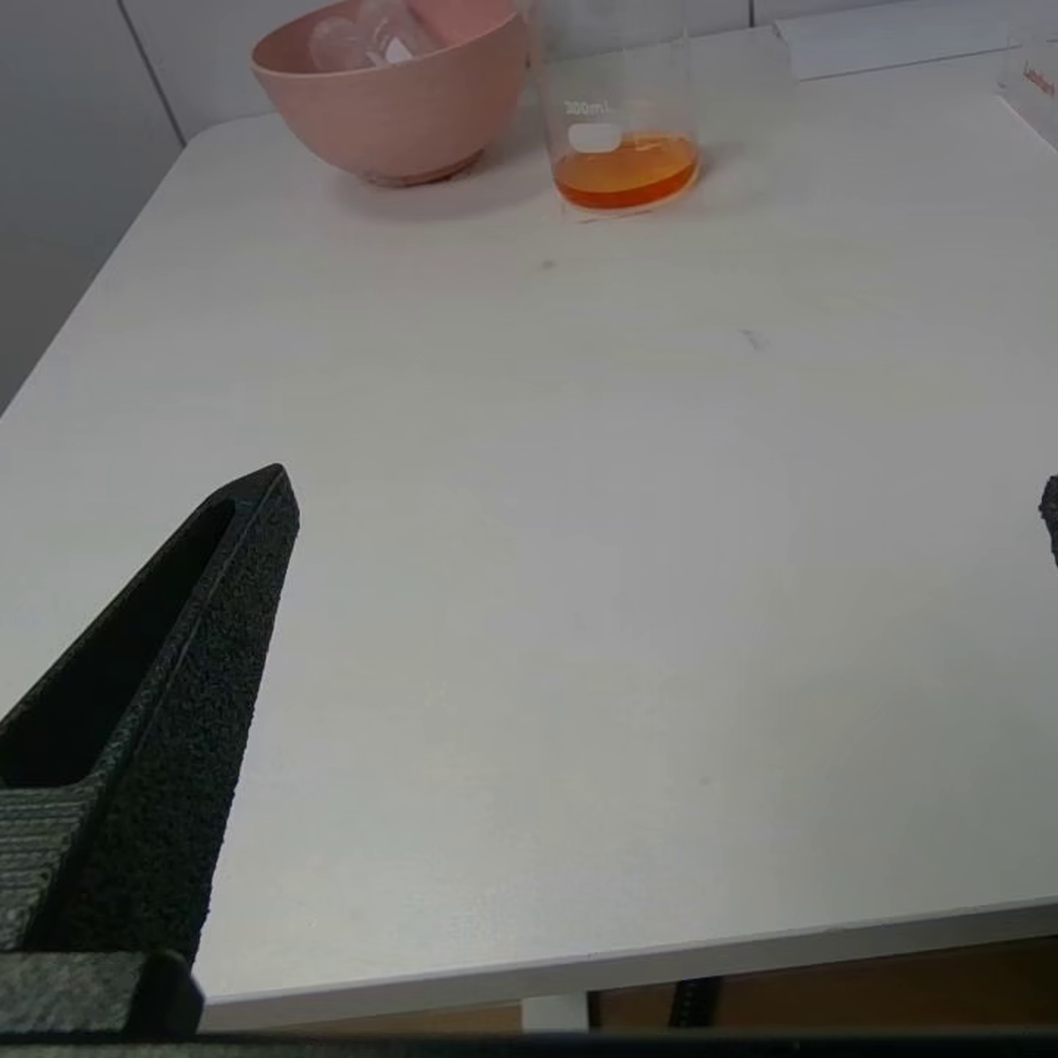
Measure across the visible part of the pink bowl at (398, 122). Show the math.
Physical size ≈ 12.7 cm
Edges: (266, 92), (519, 92)
Apparent size = 519 - 266 = 253 px
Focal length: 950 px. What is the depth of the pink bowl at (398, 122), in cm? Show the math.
Distance = focal length × physical size / apparent size = 950 × 12.7 / 253 = 47.7 cm
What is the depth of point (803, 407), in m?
0.330
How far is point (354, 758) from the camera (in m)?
0.259
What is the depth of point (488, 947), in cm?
21.7
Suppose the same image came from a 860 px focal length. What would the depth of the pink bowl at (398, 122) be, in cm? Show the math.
Distance = focal length × physical size / apparent size = 860 × 12.7 / 253 = 43.2 cm
